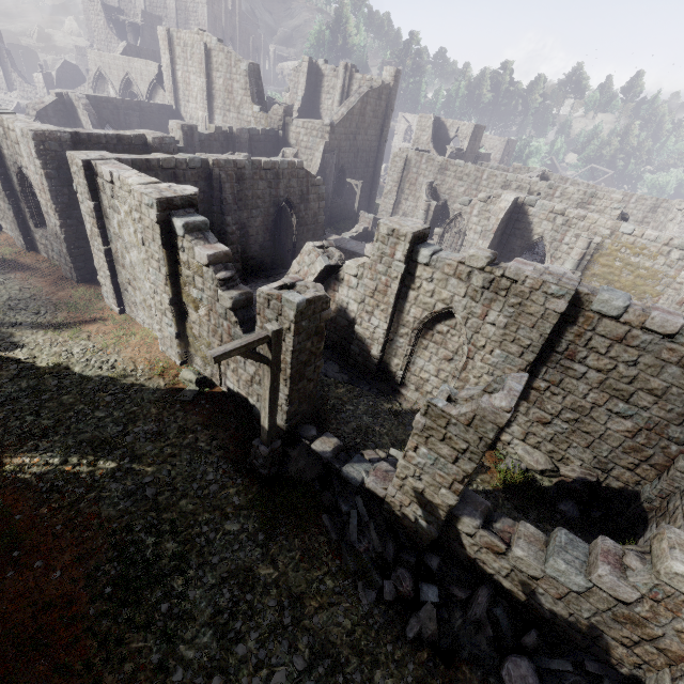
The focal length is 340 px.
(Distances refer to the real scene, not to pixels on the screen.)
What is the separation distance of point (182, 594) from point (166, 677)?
1.21m

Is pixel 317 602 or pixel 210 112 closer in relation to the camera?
pixel 317 602

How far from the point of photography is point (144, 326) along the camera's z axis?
46.7 ft

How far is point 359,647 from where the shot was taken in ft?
21.9

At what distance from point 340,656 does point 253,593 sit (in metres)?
2.05

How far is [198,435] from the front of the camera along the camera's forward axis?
10203 millimetres

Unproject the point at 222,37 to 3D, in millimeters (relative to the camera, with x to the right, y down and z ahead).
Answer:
(-18609, -47481, 53406)

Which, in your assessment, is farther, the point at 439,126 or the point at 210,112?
the point at 439,126

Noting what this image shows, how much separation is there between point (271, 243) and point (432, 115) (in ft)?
96.4

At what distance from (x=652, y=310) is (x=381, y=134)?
3305 cm

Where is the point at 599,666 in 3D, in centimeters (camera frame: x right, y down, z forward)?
(487, 615, 648)

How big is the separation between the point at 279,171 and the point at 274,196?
4.16 feet

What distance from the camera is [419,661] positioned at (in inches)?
262

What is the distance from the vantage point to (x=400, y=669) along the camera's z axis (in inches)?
256

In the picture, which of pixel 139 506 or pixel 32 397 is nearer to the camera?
pixel 139 506

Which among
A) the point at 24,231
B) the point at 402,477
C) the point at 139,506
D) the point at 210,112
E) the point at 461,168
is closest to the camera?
the point at 402,477

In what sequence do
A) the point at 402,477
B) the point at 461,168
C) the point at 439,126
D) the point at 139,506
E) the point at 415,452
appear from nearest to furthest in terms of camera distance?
1. the point at 415,452
2. the point at 402,477
3. the point at 139,506
4. the point at 461,168
5. the point at 439,126

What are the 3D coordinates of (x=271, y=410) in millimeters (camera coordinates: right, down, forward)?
(-1666, 1641, 8141)

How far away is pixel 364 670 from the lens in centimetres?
640

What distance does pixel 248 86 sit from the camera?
29.9 meters

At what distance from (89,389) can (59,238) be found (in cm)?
889

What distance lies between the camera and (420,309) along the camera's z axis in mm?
11742

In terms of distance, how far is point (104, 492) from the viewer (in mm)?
8320
